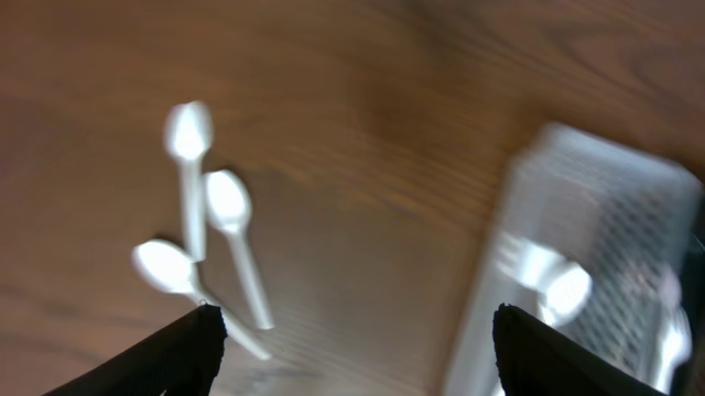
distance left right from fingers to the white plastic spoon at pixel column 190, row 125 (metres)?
0.174 left
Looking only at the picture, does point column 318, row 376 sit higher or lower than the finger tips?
lower
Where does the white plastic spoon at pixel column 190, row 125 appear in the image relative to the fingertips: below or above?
above
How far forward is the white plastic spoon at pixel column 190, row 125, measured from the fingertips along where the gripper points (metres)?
0.300
